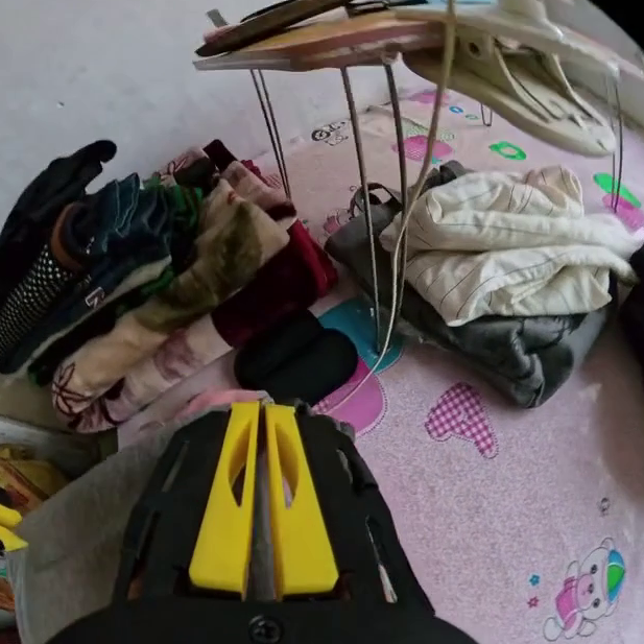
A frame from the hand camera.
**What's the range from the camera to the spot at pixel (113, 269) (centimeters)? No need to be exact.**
Its depth is about 32 centimeters.

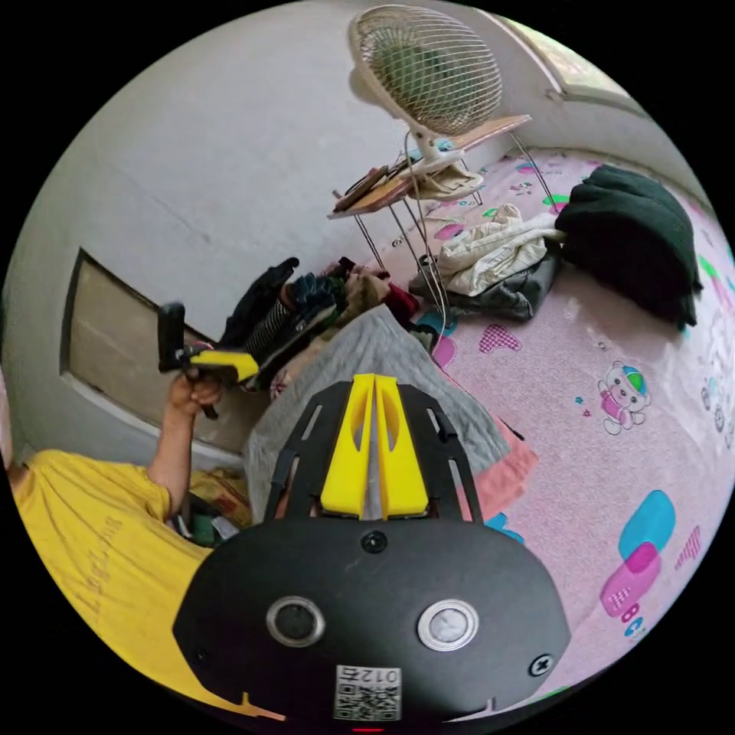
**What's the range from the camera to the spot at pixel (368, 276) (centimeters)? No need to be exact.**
Its depth is about 57 centimeters.

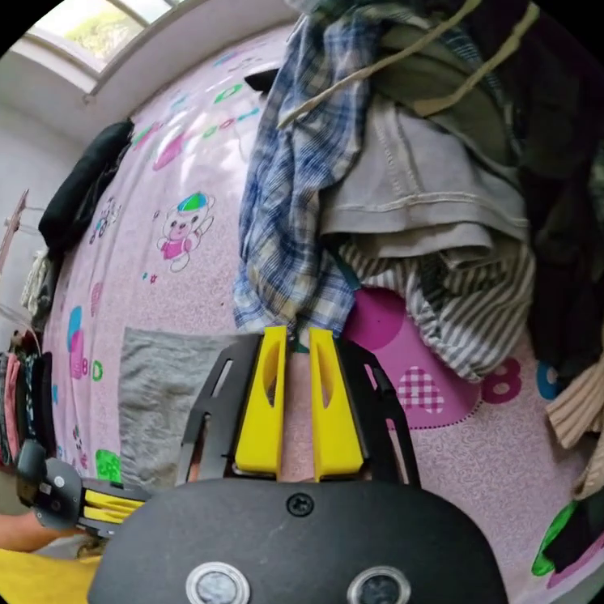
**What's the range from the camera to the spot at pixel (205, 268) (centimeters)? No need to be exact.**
Its depth is about 28 centimeters.

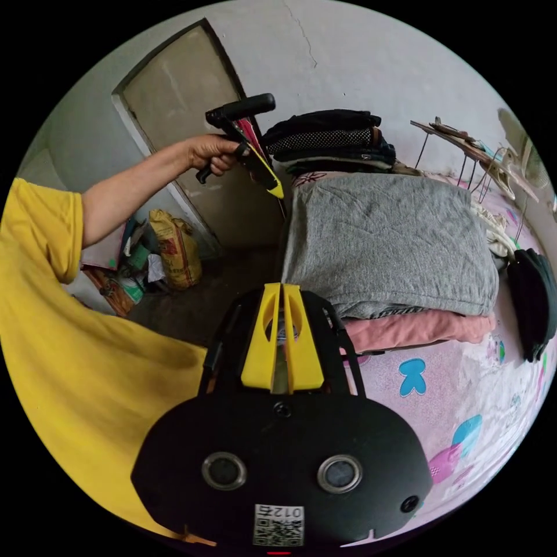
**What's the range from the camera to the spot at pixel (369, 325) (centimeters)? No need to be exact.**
Its depth is about 19 centimeters.

